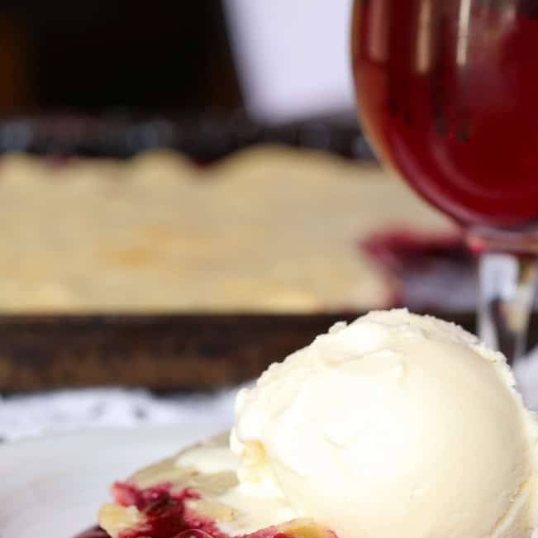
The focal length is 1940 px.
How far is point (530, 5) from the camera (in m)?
0.420
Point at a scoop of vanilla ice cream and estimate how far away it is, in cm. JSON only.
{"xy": [404, 446], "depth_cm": 36.5}
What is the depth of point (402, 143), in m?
0.454
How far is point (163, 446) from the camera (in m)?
0.451
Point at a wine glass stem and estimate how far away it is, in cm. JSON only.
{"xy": [506, 301], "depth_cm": 47.6}
